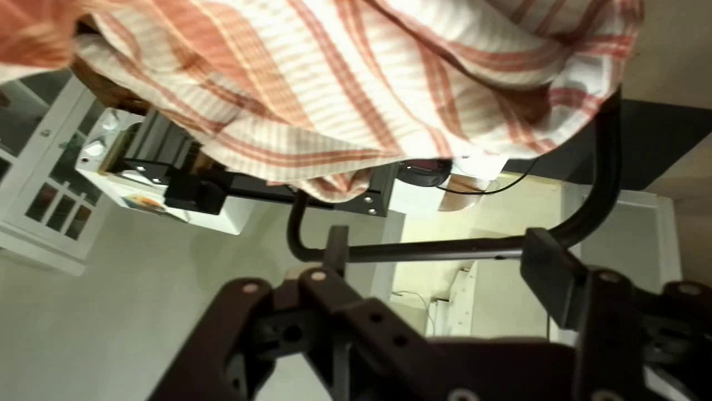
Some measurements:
**Question:** Order the spot at pixel x=100, y=290 and the blanket @ x=333, y=94 by distance to the camera: which is closest?
Options: the spot at pixel x=100, y=290 | the blanket @ x=333, y=94
**Answer:** the blanket @ x=333, y=94

**Question:** For the log: distance between the spot at pixel x=155, y=365 and the blanket @ x=333, y=94?
Options: 2242 millimetres | 10128 millimetres | 4765 millimetres | 21527 millimetres
**Answer:** 2242 millimetres

**Question:** Straight-line distance, the spot at pixel x=381, y=339 to the spot at pixel x=329, y=187?
Options: 216 millimetres | 443 millimetres
**Answer:** 216 millimetres

**Question:** Which is nearer to the camera, would you say: the spot at pixel x=602, y=146 or the spot at pixel x=329, y=187?
Options: the spot at pixel x=602, y=146 | the spot at pixel x=329, y=187
**Answer:** the spot at pixel x=602, y=146

**Question:** How far back from the lens is the spot at pixel x=155, y=365?
Options: 1113 millimetres | 2020 millimetres
**Answer:** 2020 millimetres

**Question:** What depth would a depth sensor at the camera report for the spot at pixel x=38, y=259?
Options: 1159 millimetres | 673 millimetres | 1998 millimetres
**Answer:** 1998 millimetres

**Question:** how far is the spot at pixel x=365, y=306 from the spot at pixel x=100, y=290 in real life
Options: 1454 millimetres | 2528 millimetres | 481 millimetres | 837 millimetres
**Answer:** 2528 millimetres

